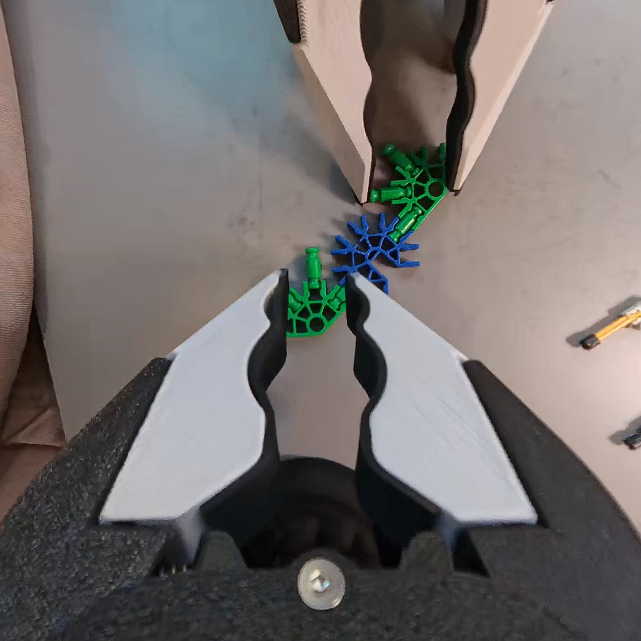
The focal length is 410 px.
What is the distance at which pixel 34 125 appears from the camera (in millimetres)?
179

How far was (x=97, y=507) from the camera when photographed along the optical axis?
65mm

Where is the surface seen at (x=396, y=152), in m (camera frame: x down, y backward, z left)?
(-0.071, -0.171, -0.032)

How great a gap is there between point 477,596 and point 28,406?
0.214 m

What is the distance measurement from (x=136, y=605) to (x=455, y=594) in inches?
1.54

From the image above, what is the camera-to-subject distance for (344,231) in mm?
179

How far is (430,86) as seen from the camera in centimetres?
17.4

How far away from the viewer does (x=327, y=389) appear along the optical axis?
0.601 ft

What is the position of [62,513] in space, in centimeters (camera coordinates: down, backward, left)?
(3.0, -6.4, 4.0)

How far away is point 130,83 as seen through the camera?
0.177 m

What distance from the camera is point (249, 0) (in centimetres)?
17.4

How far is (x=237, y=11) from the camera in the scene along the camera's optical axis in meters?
0.174

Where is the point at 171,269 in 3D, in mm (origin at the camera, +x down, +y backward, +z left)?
(-23, -182, 66)

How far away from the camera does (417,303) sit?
18.0 centimetres
